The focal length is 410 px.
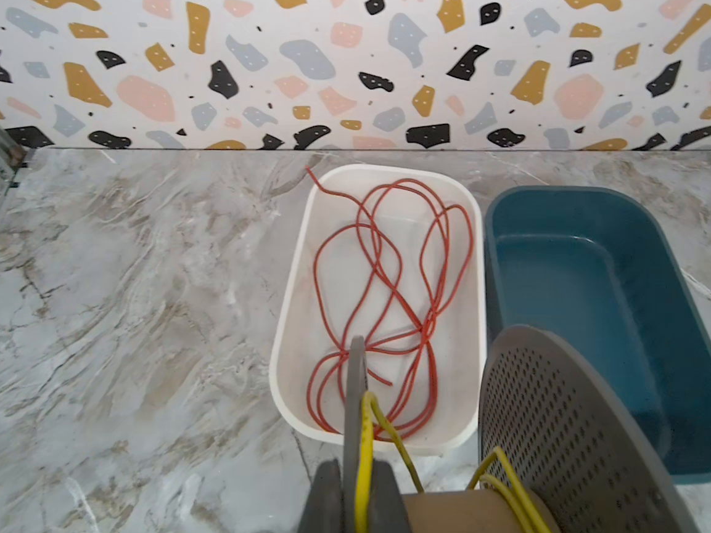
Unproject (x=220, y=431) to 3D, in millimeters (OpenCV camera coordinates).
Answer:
(-114, 129, 356)

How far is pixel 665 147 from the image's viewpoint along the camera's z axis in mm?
544

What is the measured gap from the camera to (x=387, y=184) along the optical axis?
1.381 ft

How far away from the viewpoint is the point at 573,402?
11.7 centimetres

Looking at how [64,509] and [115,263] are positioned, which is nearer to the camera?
[64,509]

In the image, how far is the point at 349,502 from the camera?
8.1cm

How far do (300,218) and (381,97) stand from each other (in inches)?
6.42

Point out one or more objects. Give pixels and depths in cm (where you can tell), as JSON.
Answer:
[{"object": "red cable", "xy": [425, 325]}, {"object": "white tray", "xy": [296, 306], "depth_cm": 36.0}, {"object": "blue tray", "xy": [675, 312], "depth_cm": 35.6}]

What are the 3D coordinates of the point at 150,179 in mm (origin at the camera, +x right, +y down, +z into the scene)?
(-239, -95, 485)

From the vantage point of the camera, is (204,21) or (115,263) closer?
(204,21)

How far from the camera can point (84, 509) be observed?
0.329m

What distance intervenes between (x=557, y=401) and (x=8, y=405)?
43.9 centimetres

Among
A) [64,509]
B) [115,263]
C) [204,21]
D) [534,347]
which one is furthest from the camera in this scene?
[115,263]

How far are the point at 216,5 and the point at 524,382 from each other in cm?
40.8

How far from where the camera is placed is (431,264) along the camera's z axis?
42.2 centimetres

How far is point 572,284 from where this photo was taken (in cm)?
42.2

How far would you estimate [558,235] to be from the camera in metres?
0.445

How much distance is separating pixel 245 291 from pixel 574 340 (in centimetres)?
32.3
